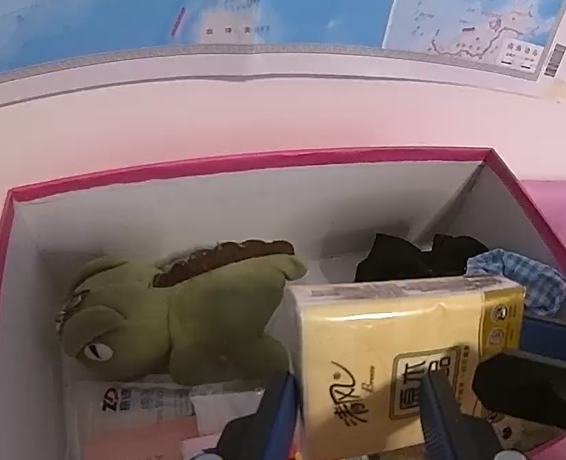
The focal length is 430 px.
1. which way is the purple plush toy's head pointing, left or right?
The plush toy is green, not purple, and its head points left.
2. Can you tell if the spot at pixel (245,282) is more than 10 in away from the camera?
no
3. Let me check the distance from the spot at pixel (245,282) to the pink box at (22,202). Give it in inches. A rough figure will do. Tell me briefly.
~5 in
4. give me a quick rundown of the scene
An open box with a pink rim and pale inner walls sits in front of a pale pink surface, with part of a map above it. Inside are a green plush toy with a brown crest, a yellow pack with Chinese lettering, a black item and some blue checked fabric. Dark gripper parts show along the bottom, close to the yellow pack.
